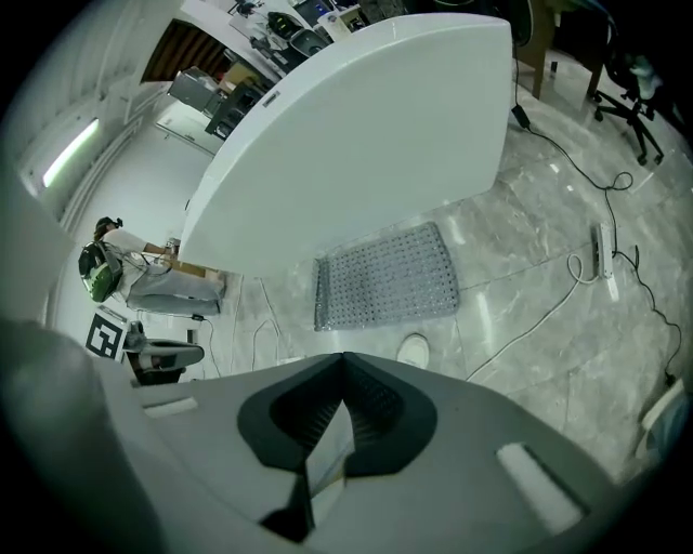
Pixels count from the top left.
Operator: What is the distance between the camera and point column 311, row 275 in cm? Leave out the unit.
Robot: 85.7
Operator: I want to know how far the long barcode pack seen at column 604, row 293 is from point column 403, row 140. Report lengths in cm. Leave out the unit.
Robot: not in this picture
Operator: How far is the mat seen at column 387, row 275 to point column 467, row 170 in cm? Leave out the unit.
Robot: 47.3
